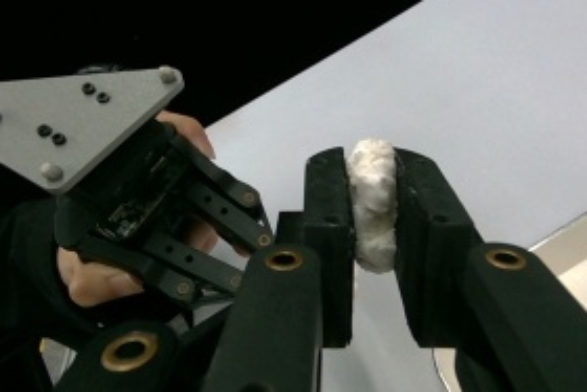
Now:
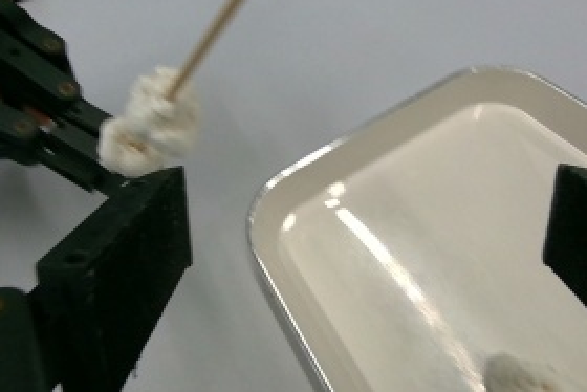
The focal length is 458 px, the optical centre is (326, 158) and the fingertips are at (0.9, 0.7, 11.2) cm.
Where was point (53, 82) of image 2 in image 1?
[253, 235]
